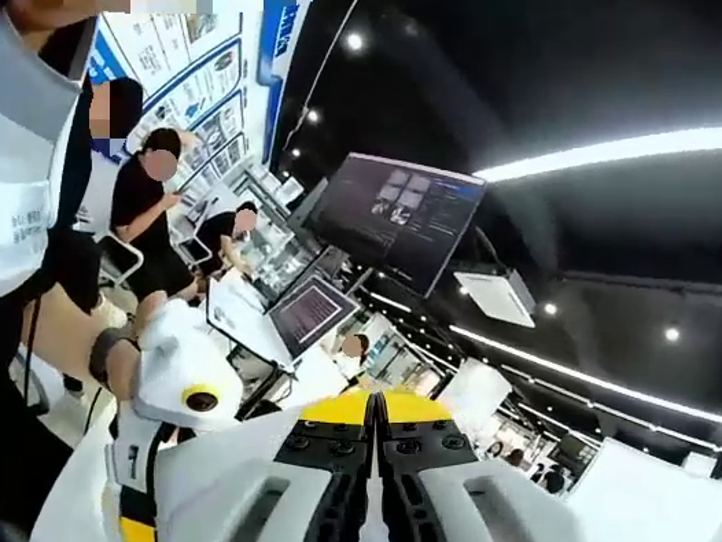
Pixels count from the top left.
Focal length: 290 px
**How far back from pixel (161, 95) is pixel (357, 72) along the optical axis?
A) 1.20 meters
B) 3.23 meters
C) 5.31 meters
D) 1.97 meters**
A

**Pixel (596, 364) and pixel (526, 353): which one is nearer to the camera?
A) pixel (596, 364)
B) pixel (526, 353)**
A

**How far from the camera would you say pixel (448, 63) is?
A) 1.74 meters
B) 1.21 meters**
A

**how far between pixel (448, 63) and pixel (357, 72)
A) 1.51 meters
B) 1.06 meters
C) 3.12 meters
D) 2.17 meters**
B

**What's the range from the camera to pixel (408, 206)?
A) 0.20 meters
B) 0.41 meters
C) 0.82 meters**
C

